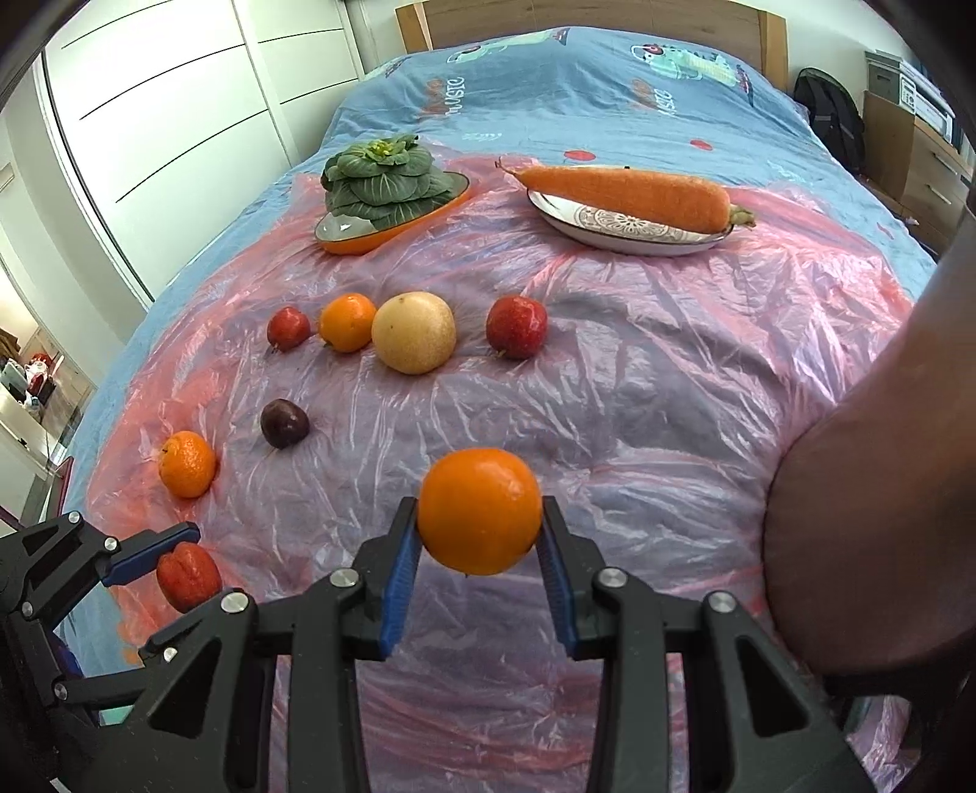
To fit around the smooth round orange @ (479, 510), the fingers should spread 35 mm.
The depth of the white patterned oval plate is 280 mm.
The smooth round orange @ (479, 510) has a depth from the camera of 96 mm.
